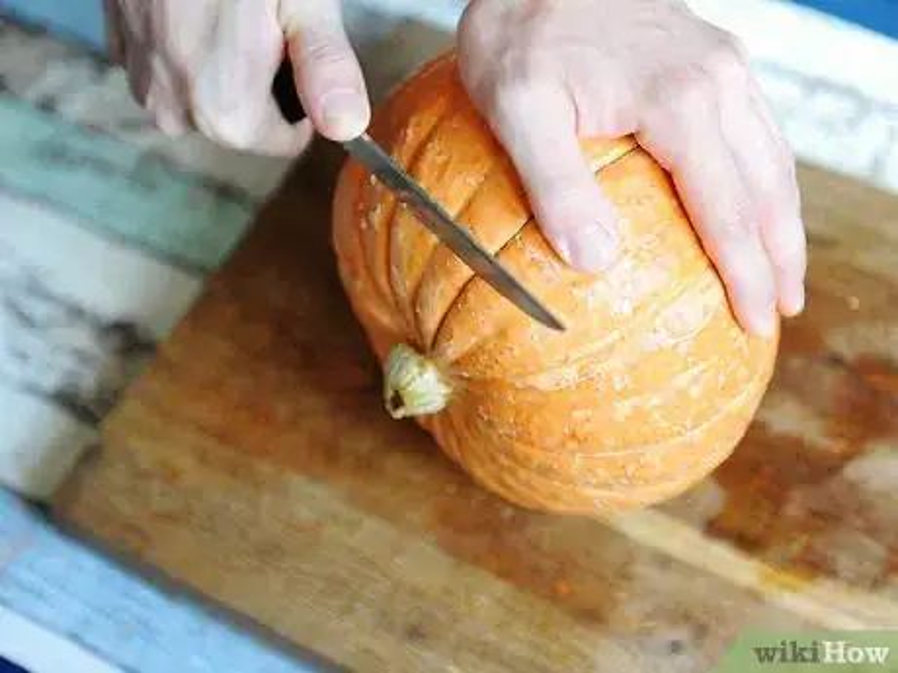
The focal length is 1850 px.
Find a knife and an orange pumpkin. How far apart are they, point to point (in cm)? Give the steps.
Knife: at (420, 207), depth ≈ 62.9 cm
Orange pumpkin: at (522, 371), depth ≈ 65.6 cm
Gap across the image ≈ 6.7 cm
Depth gap = 65.6 − 62.9 = 2.7 cm
Straight-line distance = √(gap across the image² + depth gap²) = √(6.7² + 2.7²) = 7.2 cm
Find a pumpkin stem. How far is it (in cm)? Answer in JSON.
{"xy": [412, 385], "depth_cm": 67.5}
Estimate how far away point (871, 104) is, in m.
0.888
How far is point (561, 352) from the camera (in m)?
0.648
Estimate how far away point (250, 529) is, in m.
0.745
